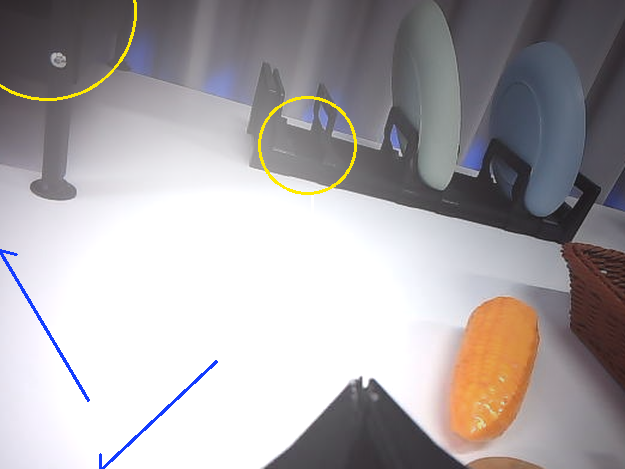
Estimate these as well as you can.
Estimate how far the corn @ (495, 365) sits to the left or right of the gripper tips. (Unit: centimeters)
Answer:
It comes to 7.4 centimetres to the right.
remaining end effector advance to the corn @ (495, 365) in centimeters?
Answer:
The corn @ (495, 365): 15.7 centimetres.
